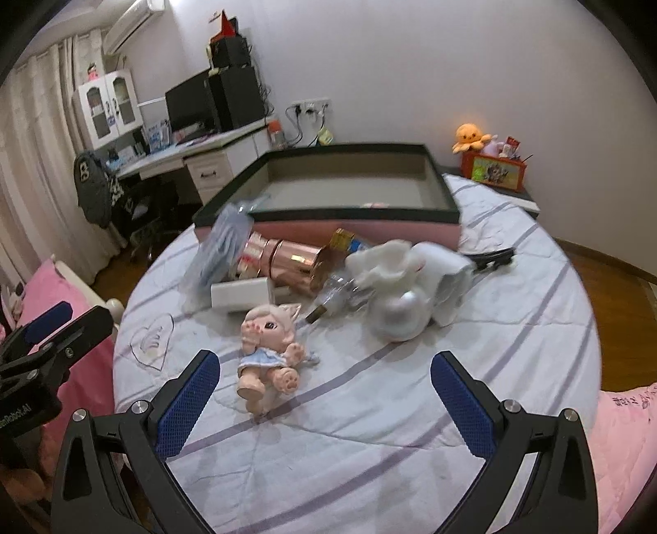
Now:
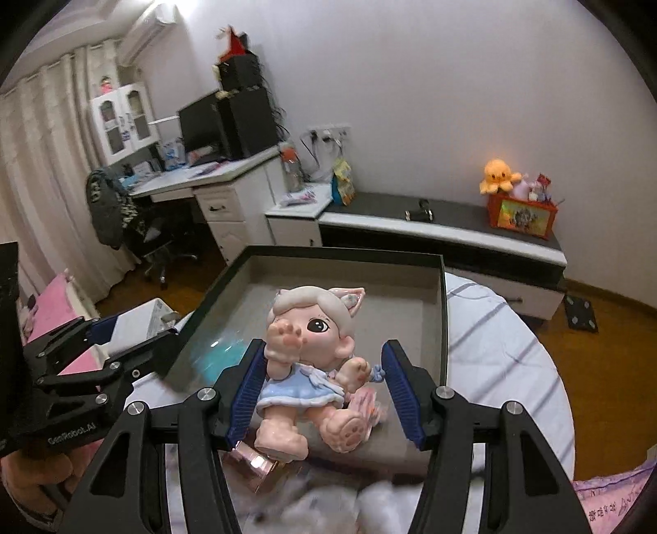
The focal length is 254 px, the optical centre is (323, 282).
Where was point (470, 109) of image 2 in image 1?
[442, 81]
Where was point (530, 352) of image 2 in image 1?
[507, 206]
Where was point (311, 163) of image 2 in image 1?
[294, 134]
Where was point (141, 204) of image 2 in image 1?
[128, 184]
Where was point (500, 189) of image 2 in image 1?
[471, 148]
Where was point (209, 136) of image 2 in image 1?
[194, 117]
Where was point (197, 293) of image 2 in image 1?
hidden
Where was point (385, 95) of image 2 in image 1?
[364, 70]
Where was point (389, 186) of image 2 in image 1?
hidden
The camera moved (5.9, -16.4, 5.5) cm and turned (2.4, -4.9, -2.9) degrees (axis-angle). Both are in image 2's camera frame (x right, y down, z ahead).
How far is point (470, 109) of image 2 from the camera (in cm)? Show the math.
Same point in image 1: (442, 81)
Lens distortion: too large to triangulate
Estimated depth: about 79.9 cm
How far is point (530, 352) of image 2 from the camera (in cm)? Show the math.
Same point in image 1: (507, 206)
Lens distortion: too large to triangulate
Estimated depth: about 21.0 cm
